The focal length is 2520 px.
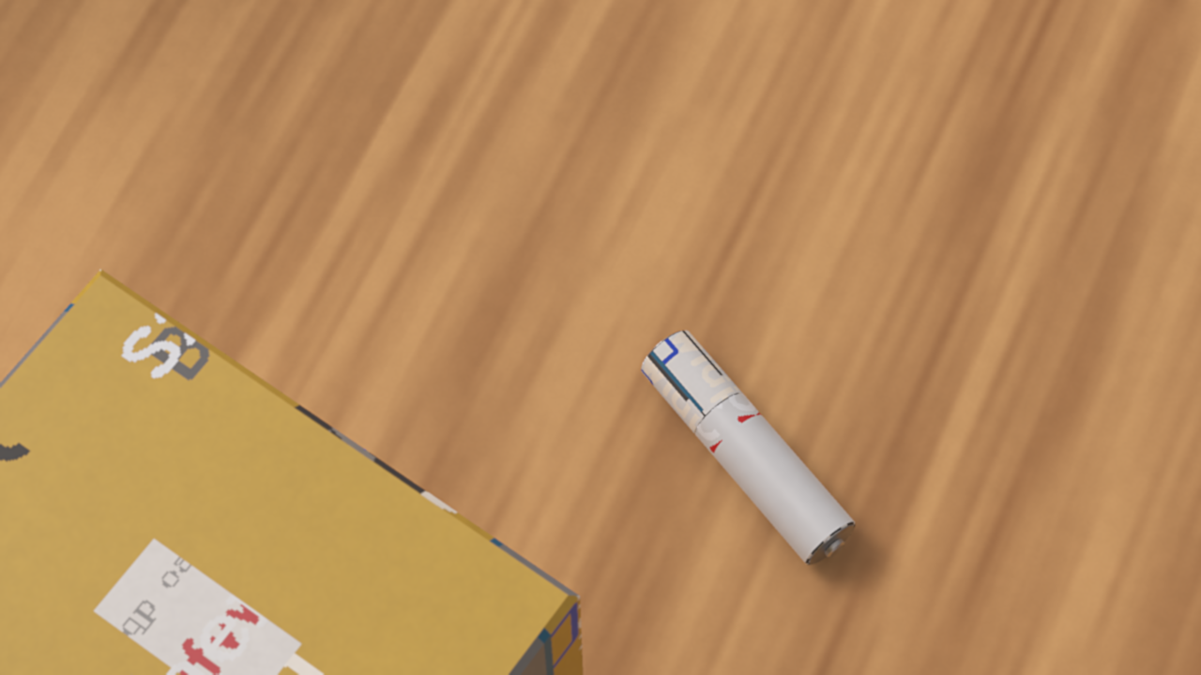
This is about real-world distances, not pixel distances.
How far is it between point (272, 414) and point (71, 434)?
0.78 inches

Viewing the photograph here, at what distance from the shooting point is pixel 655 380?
420mm

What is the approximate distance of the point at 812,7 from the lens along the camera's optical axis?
45.8 cm

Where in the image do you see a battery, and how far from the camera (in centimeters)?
(748, 447), 41.1 centimeters

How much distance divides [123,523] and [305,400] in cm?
18.3

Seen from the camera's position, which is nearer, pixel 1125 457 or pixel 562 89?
pixel 1125 457

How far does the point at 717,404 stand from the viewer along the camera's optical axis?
414mm

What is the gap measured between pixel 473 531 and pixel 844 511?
0.17 m

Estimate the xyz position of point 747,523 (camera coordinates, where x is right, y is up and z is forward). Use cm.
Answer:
(2.4, -3.1, 41.7)

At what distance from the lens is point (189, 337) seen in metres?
0.25

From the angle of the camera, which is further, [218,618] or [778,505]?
[778,505]

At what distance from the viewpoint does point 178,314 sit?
0.43m

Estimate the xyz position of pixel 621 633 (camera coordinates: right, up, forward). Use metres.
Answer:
(0.003, -0.048, 0.409)

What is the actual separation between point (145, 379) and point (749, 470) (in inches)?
6.96

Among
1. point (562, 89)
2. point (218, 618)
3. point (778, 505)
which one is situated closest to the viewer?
point (218, 618)

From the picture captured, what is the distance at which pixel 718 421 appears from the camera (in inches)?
16.28

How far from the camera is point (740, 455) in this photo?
1.350 ft

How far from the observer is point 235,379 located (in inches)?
9.81
